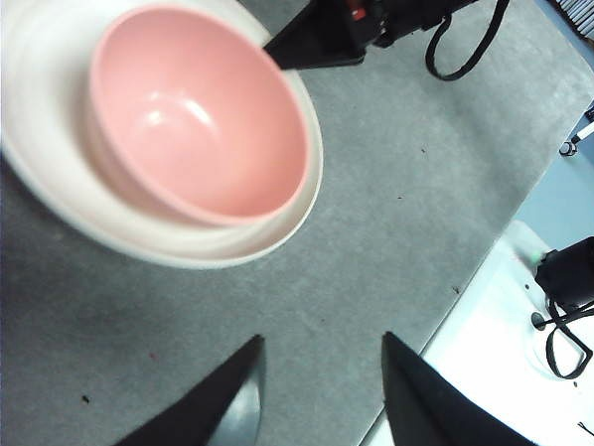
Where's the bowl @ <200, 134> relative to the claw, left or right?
left
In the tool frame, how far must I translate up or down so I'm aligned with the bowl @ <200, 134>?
0.029 metres up
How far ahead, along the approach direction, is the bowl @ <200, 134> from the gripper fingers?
approximately 0.213 metres
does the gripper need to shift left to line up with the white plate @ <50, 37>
yes
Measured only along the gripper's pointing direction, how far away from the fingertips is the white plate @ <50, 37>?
approximately 0.177 metres
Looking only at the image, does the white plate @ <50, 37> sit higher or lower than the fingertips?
higher
